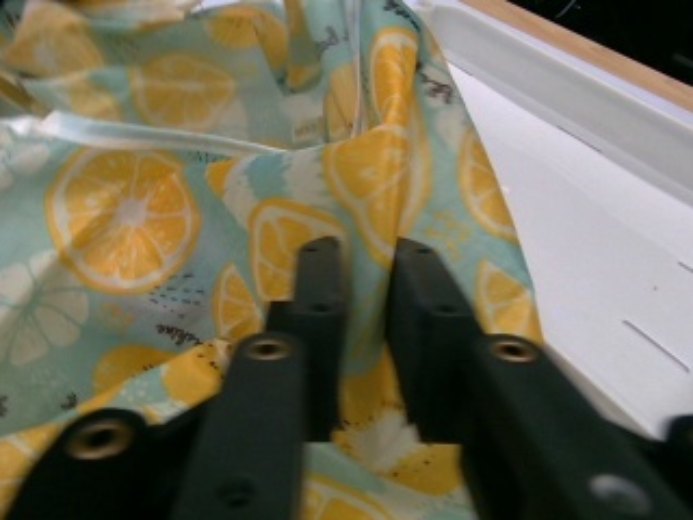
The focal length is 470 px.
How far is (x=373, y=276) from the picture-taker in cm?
11.2

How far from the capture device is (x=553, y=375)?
2.61 inches

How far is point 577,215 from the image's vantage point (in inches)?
11.54

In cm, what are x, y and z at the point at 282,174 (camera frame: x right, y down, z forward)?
(-2.1, -2.8, 15.2)

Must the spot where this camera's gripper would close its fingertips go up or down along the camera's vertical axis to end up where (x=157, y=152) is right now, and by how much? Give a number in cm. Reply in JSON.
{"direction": "up", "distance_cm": 5.0}

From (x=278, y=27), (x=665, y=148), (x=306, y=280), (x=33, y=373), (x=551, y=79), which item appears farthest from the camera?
(x=551, y=79)

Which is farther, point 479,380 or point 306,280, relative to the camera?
point 306,280

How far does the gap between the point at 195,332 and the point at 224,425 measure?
0.408ft

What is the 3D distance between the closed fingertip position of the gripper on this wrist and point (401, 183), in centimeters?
2.9

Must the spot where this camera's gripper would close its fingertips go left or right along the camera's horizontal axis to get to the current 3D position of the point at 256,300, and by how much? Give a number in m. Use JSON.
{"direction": "left", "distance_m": 0.034}

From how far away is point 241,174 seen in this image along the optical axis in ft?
0.545

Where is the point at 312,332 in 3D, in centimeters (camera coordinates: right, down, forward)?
(-0.6, 1.2, 7.9)

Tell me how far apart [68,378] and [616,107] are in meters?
0.357

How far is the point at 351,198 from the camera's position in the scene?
0.413 ft

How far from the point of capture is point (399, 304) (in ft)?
0.311

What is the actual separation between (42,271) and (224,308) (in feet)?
0.231

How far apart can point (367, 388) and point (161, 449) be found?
0.211ft

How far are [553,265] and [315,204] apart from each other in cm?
17.8

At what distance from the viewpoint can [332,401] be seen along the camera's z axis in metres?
0.079

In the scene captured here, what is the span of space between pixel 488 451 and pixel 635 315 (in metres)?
0.227

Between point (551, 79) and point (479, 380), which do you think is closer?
point (479, 380)

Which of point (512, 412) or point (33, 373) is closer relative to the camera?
point (512, 412)

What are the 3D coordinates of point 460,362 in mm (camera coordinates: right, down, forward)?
(19, 17, 79)

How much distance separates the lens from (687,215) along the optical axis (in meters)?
0.302

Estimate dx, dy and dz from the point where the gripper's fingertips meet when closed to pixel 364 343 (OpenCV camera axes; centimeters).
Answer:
(0.1, 1.3, 0.0)

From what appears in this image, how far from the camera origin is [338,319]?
0.081m

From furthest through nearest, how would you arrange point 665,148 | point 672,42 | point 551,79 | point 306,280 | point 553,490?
point 672,42 → point 551,79 → point 665,148 → point 306,280 → point 553,490
